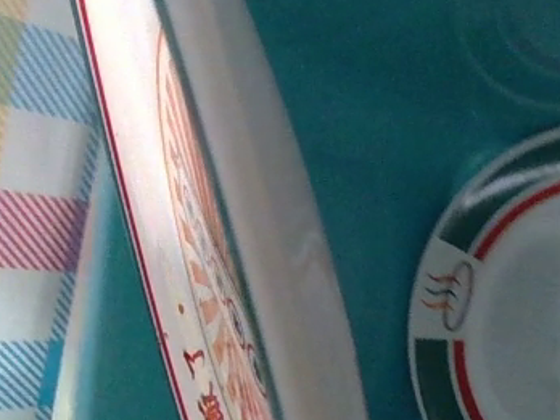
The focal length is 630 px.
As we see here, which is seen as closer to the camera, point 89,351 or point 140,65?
point 140,65

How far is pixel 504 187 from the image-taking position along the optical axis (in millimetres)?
283

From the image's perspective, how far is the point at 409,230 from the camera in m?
0.313

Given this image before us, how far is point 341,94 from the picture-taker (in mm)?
252

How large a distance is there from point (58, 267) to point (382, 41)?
642mm

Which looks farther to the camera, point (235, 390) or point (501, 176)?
point (501, 176)

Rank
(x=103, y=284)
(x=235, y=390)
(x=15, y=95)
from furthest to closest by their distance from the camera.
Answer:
(x=15, y=95), (x=103, y=284), (x=235, y=390)

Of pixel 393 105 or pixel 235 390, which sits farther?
pixel 393 105

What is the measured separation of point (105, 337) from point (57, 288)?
1.912ft

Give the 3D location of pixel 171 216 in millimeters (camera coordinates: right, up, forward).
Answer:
(-27, -2, 163)

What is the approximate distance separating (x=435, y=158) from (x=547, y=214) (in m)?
0.059

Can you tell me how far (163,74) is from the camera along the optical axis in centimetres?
14.8

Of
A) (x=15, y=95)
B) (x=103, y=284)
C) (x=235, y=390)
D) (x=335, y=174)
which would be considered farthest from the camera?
(x=15, y=95)

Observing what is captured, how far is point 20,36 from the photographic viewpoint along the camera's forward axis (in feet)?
2.289

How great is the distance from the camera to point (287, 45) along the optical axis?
0.226 meters

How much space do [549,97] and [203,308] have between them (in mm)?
166

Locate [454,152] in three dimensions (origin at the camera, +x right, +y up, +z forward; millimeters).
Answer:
(84, 28, 298)

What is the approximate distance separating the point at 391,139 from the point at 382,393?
0.127m

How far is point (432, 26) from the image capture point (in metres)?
0.201

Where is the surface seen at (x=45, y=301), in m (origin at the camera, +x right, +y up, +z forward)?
(-0.274, -0.109, 0.772)

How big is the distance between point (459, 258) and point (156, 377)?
0.495 ft

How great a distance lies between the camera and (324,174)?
0.890 ft

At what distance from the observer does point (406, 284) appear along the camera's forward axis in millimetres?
318
